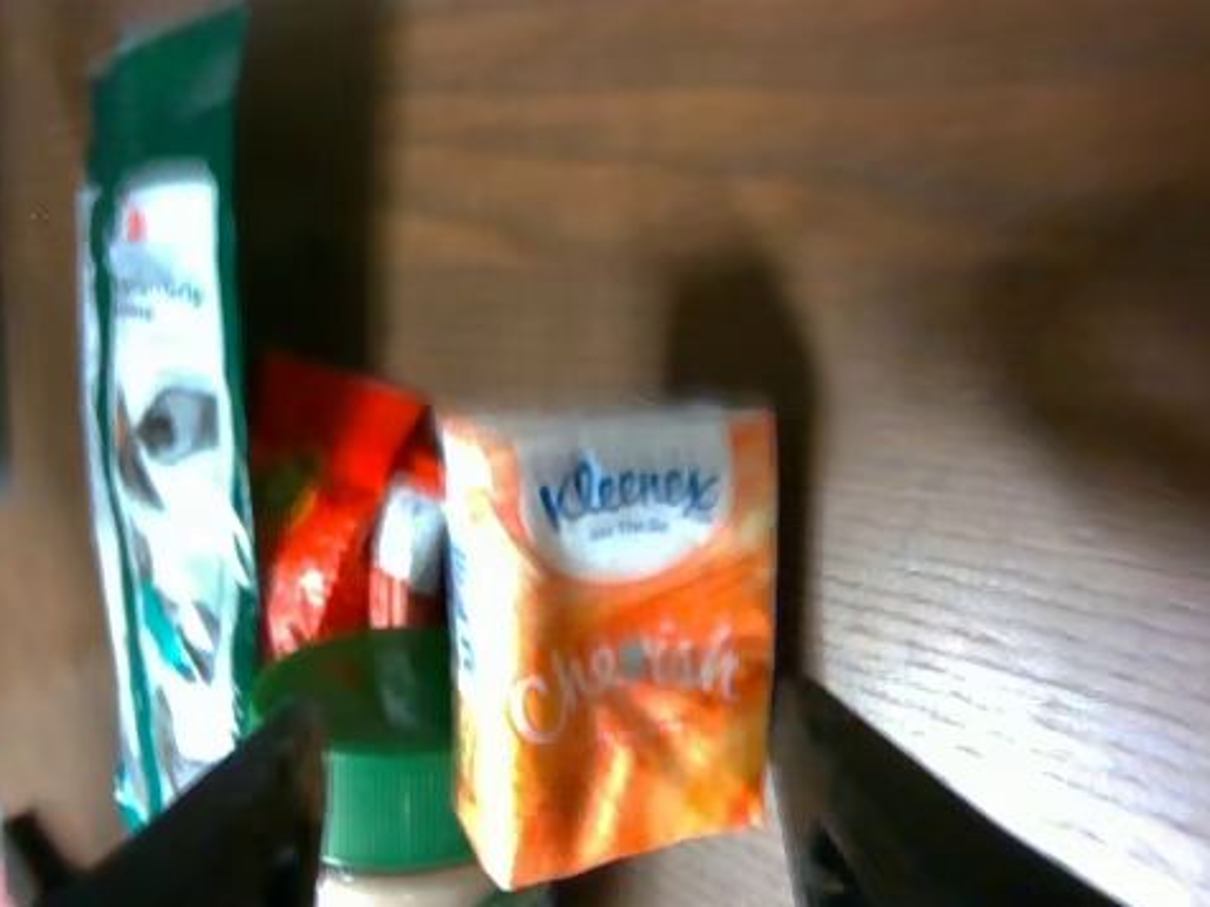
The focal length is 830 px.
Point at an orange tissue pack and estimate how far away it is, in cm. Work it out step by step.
Pixel: (607, 503)
Opposite edges: (607, 414), (625, 854)
Size in pixels = sqrt((625 - 607)**2 + (854 - 414)**2) = 440 px
Actual size ~ 7.2 cm
Distance = focal length * actual size / size in pixels = 830 * 7.2 / 440 = 13.6 cm
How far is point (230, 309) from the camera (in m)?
0.20
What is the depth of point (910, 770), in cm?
7.0
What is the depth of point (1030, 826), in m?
0.13
